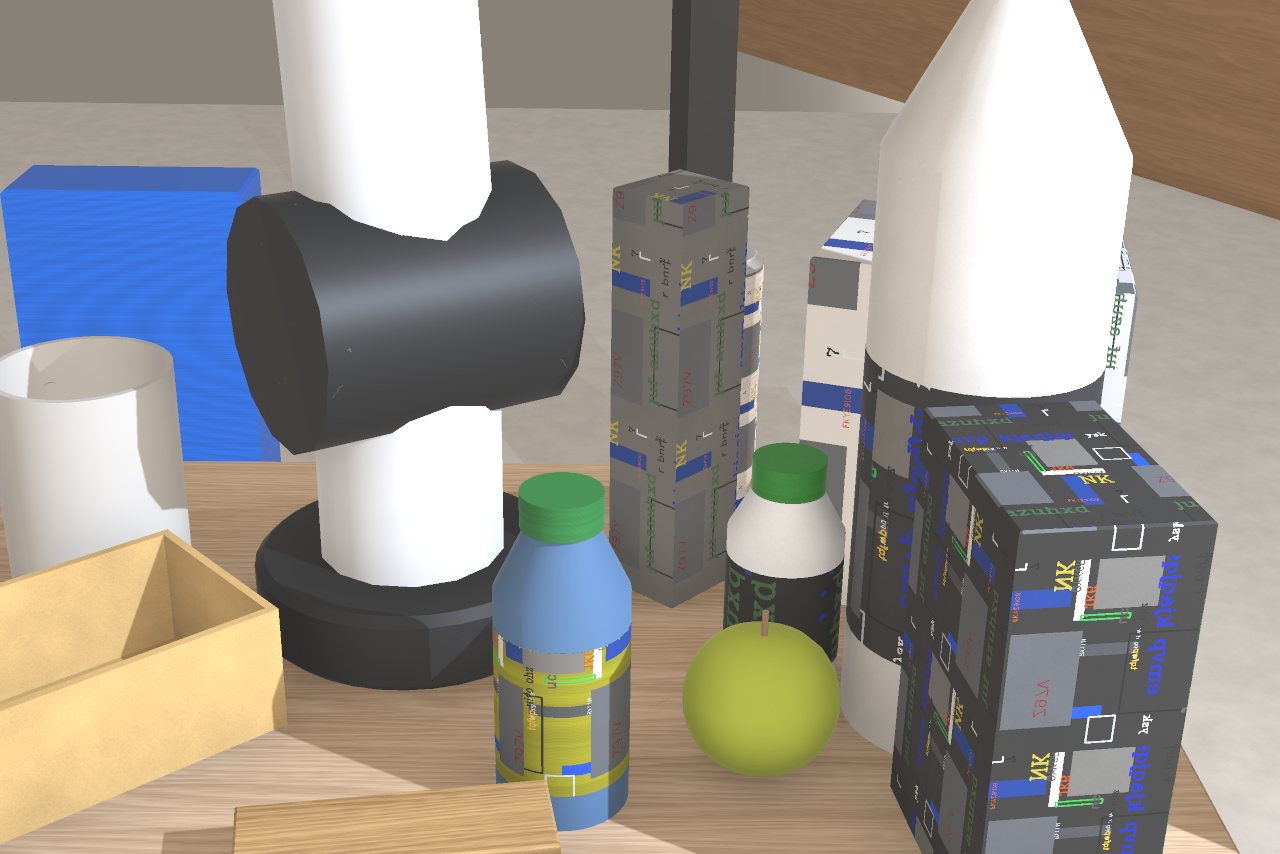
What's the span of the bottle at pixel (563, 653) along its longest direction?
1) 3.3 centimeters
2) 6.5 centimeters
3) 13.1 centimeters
3) 13.1 centimeters
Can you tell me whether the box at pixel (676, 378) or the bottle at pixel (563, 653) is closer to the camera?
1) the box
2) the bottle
2) the bottle
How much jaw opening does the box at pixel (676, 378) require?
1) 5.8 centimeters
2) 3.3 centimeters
1) 5.8 centimeters
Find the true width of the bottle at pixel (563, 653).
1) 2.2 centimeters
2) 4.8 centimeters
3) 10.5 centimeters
2) 4.8 centimeters
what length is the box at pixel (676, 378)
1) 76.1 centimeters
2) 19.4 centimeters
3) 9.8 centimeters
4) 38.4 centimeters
2) 19.4 centimeters
